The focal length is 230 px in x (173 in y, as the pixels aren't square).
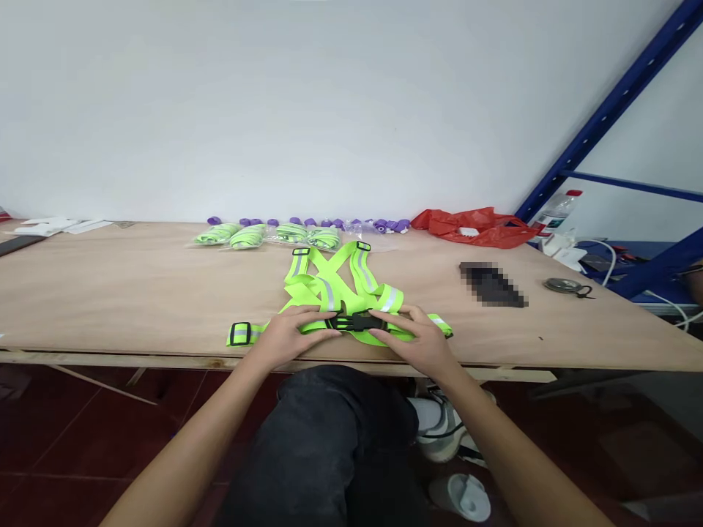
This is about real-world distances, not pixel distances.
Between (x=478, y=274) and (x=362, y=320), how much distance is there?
0.33 m

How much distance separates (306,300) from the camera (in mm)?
422

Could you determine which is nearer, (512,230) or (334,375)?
(334,375)

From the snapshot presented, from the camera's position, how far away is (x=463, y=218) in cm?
83.7

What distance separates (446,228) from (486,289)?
0.32 metres

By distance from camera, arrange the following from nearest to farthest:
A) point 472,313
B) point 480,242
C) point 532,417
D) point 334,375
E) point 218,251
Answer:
point 334,375
point 472,313
point 218,251
point 480,242
point 532,417

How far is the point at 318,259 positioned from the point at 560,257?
67.5 cm

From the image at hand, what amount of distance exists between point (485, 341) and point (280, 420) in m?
0.37

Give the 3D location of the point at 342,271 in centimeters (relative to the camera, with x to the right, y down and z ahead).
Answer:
(-2.8, 2.5, 55.2)

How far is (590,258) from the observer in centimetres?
87.2

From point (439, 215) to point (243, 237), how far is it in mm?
604

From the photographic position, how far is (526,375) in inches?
20.88

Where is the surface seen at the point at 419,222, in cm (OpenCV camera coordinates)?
(21.7, -18.3, 81.9)

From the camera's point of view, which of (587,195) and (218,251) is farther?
(587,195)

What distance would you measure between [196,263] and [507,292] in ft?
2.35

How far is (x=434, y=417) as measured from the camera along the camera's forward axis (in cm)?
58.7

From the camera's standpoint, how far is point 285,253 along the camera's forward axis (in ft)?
2.00

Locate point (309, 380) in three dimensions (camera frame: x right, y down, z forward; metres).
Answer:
(-0.071, 0.247, 0.358)

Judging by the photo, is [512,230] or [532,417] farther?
[532,417]

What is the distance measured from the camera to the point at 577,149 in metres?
0.71

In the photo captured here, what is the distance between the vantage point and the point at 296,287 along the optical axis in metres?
0.43

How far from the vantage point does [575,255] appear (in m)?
0.75

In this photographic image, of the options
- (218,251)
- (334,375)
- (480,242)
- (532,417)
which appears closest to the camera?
(334,375)
